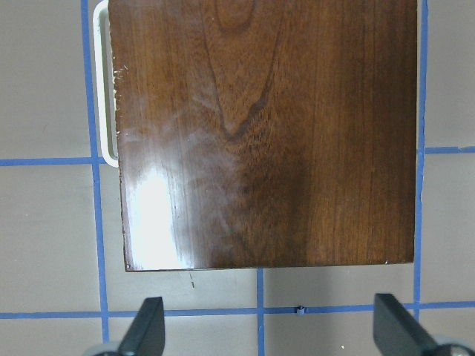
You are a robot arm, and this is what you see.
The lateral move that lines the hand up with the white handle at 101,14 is 6.5 inches left.
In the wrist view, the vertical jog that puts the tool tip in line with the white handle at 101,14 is 8.4 inches up.
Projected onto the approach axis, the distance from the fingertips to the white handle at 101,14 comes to 9.5 inches.
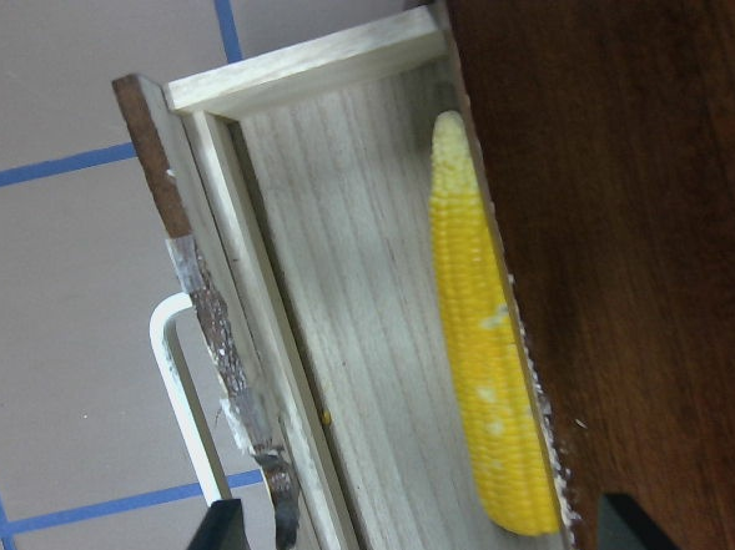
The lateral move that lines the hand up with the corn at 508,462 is 1.7 inches right.
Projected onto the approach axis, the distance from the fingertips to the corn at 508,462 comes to 3.1 inches.
